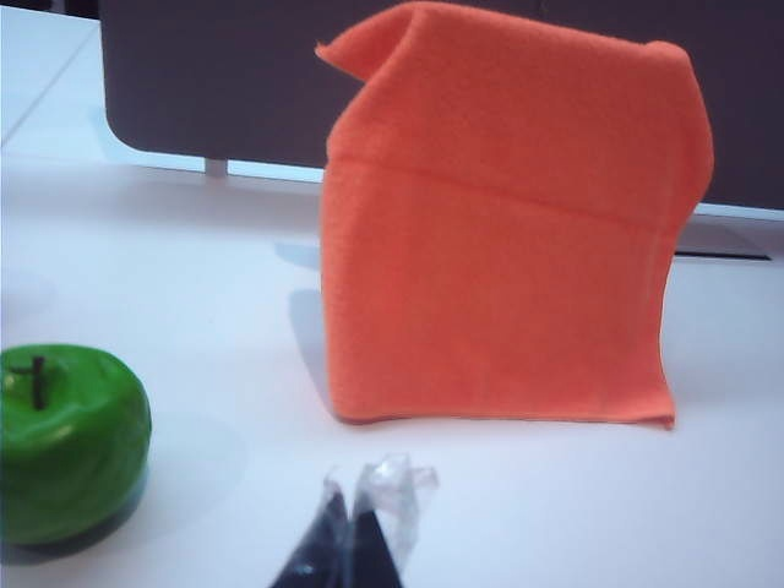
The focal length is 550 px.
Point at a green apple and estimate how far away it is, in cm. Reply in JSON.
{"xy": [67, 441], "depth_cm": 20.8}
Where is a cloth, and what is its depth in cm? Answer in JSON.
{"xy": [502, 245], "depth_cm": 34.6}
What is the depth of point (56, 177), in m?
0.521
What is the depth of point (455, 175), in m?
0.323
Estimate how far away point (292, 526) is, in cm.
26.9
